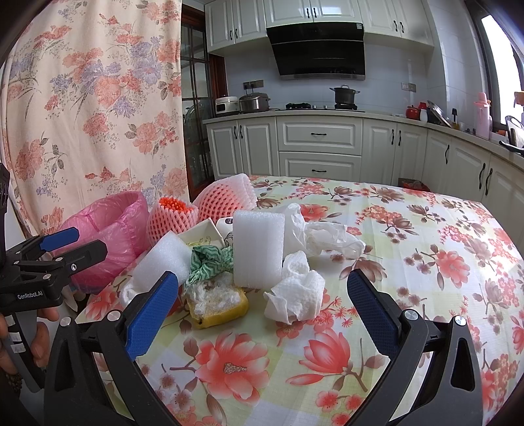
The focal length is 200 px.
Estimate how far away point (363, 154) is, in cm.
146.6
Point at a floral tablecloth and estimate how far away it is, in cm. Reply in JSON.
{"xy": [409, 248], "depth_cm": 26.1}
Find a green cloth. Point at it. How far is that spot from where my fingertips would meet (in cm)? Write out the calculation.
Where the fingertips would meet: at (264, 272), depth: about 12.9 cm
Green cloth: at (209, 260), depth: about 21.9 cm
Ahead = object depth - fingertip depth = 21.9 - 12.9 = 9.0 cm
Right of the fingertips: about -6.1 cm
Down from the fingertips: about 1.3 cm
Straight-line distance = sqrt(ahead^2 + right^2 + down^2) = sqrt(9.0^2 + (-6.1)^2 + 1.3^2) = 10.9 cm
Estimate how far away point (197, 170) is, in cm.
220.8
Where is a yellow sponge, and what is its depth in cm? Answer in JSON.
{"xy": [217, 302], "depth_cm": 19.7}
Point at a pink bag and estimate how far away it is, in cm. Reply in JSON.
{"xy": [108, 236], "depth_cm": 25.5}
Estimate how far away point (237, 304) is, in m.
0.194
